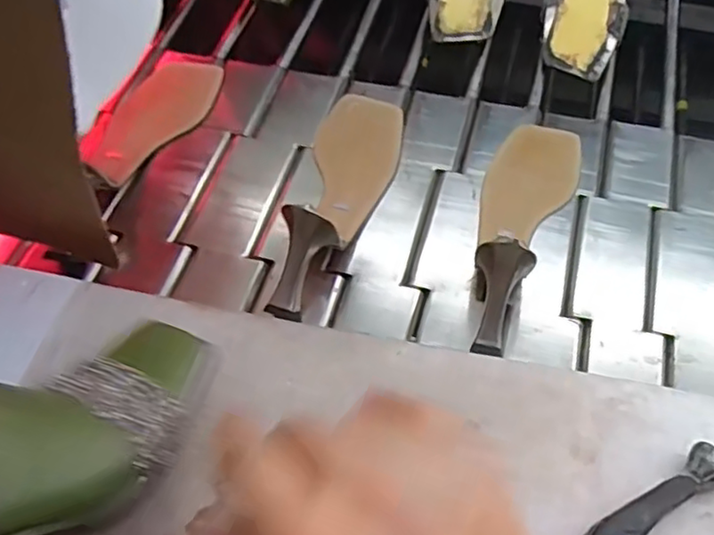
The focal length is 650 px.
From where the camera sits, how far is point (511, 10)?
932mm

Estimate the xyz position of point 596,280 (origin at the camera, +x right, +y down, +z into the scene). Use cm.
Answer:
(19.5, 1.1, 50.2)

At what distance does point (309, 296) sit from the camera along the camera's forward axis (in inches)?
20.58

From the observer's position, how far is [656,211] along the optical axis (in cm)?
53.7

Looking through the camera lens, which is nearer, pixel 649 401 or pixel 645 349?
pixel 649 401

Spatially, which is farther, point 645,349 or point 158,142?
point 158,142

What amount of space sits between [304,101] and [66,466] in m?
0.406

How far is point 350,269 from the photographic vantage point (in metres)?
0.526

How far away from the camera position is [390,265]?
526 mm

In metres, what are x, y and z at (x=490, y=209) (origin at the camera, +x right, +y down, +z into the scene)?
(0.116, -0.049, 0.547)

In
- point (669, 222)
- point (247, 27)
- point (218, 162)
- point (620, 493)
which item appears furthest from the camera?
point (247, 27)

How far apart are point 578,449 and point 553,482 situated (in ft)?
0.088

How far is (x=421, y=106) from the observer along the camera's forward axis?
62.6 cm

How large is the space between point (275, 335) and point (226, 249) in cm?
13.4

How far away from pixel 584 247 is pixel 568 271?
29mm

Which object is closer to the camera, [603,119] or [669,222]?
[669,222]

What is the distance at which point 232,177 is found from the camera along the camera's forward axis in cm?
59.2

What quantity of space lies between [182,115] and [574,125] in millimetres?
363

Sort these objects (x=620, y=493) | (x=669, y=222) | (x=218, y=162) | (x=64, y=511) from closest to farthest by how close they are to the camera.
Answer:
(x=64, y=511) < (x=620, y=493) < (x=669, y=222) < (x=218, y=162)

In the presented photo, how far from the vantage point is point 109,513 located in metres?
0.320

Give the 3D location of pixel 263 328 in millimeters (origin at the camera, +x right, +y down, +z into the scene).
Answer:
(-60, 41, 444)

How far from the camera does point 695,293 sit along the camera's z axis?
1.604 feet

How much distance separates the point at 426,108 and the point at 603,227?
8.07 inches
